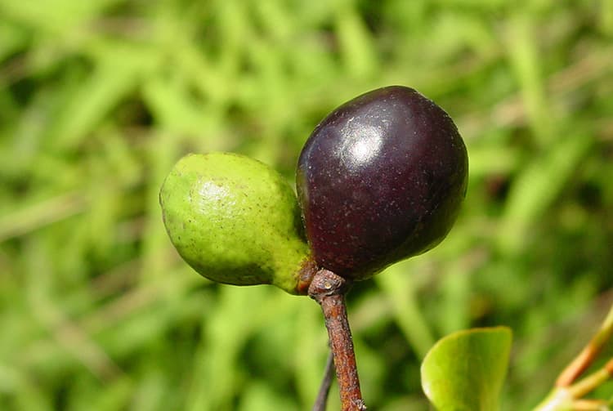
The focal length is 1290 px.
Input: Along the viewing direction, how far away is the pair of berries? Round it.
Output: 13 centimetres
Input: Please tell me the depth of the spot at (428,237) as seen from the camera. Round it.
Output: 13 centimetres
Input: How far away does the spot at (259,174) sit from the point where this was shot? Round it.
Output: 13 centimetres
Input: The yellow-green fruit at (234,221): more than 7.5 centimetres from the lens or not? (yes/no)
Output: Yes
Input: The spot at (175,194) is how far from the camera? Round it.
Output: 13 centimetres
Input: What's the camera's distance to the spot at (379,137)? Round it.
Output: 13 centimetres
